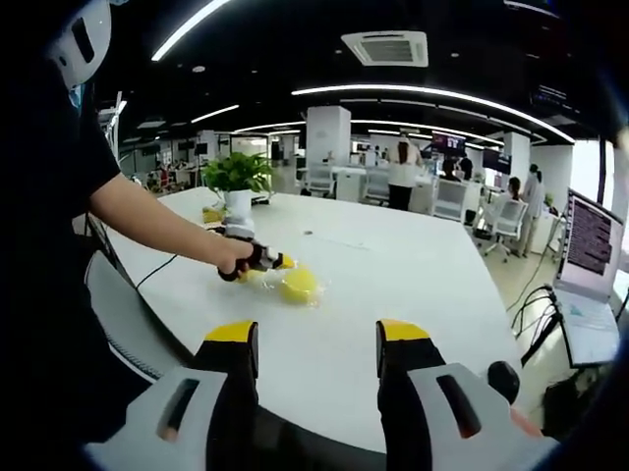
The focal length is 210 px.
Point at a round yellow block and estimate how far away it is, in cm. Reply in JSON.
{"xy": [300, 285], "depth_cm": 44.5}
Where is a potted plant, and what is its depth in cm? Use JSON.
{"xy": [239, 174], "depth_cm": 92.2}
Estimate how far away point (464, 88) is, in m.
2.377
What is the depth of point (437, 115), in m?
4.799
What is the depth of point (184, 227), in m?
0.297
